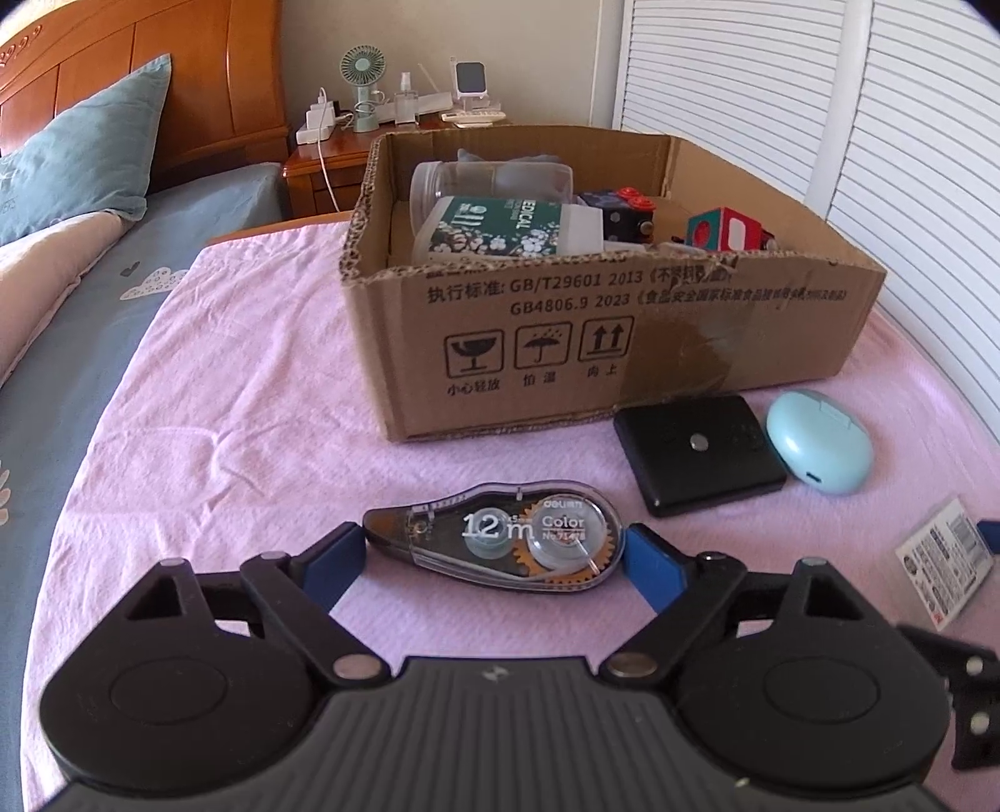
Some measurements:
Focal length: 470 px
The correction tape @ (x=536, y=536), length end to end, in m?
Approximately 0.081 m

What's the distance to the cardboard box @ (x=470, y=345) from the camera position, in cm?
Approximately 15.4 cm

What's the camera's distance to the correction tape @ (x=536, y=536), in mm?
Approximately 141 mm

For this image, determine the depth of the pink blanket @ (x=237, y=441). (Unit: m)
Approximately 0.185 m

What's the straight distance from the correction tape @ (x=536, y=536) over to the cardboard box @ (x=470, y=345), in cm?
Approximately 6.6 cm

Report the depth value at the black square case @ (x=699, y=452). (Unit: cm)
Approximately 17.4 cm

